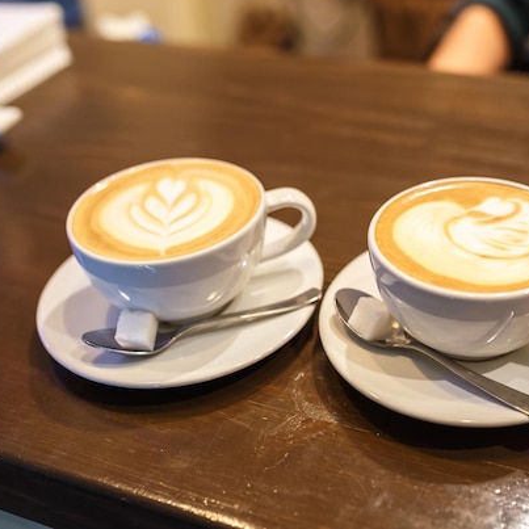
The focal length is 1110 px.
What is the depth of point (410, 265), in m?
0.533
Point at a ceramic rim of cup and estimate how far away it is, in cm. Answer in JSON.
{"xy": [163, 259], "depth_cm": 54.7}
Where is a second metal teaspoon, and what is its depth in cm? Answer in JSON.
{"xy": [456, 368], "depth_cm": 53.8}
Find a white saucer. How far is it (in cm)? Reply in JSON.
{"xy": [453, 395], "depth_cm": 52.8}
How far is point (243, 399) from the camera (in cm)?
55.4
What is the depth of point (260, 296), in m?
0.605
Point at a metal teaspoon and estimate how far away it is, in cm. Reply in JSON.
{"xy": [201, 324], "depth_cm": 57.5}
